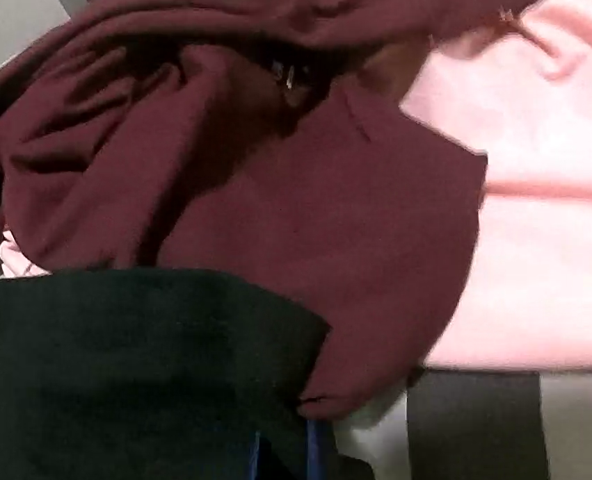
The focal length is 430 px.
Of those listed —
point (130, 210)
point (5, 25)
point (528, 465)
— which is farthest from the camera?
point (5, 25)

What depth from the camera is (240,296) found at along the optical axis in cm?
11.1

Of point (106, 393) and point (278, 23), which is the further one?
point (278, 23)

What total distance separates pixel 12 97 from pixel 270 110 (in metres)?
0.116

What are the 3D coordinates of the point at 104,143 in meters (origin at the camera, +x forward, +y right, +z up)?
(0.137, -0.065, 0.036)

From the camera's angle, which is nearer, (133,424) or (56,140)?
(133,424)

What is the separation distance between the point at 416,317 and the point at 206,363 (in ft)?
0.187

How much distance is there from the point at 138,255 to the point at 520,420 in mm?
124

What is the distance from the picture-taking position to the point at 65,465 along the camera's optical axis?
0.107 m

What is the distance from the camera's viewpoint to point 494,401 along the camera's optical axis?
111mm

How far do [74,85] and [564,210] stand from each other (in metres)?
0.172

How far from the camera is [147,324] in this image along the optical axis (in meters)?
0.118

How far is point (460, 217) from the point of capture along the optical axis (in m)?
0.115

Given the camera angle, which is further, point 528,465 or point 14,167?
point 14,167

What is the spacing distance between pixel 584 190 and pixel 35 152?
7.64 inches

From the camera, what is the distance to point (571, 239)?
0.369 feet

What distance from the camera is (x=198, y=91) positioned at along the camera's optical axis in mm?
130

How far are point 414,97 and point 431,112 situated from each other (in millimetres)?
11

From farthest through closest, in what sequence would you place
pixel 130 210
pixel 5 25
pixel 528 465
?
pixel 5 25 > pixel 130 210 > pixel 528 465

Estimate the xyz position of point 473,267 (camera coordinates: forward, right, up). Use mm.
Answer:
(115, 50, -6)

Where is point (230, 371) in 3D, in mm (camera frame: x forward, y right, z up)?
(107, -17, -34)

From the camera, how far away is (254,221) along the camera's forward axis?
128mm

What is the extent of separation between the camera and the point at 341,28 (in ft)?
0.493
